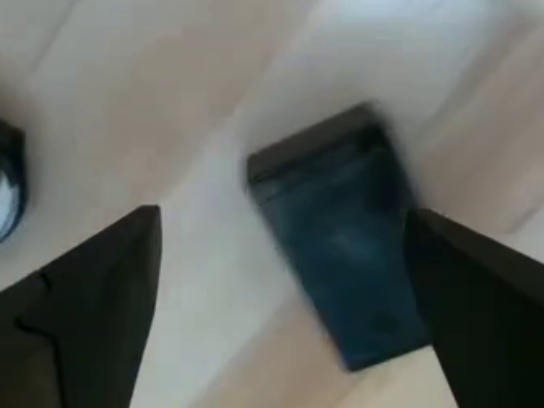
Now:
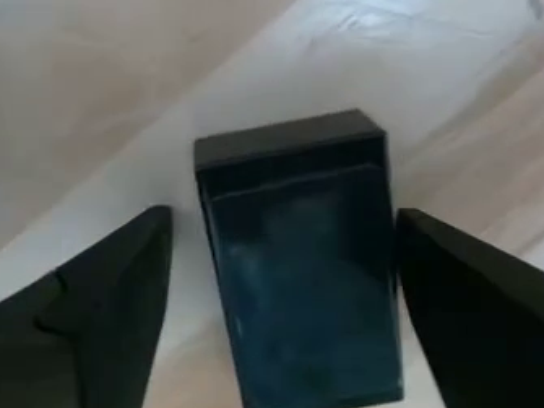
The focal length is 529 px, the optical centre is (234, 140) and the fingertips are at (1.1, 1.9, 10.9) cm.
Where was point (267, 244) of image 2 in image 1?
[318, 227]
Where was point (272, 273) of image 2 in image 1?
[326, 248]
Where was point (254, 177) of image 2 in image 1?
[293, 178]
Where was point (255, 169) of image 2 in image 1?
[292, 171]
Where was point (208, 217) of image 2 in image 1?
[268, 217]
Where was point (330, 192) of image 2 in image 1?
[355, 176]
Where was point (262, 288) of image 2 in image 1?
[322, 262]
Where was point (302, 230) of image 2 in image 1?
[342, 210]
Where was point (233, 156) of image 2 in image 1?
[276, 165]
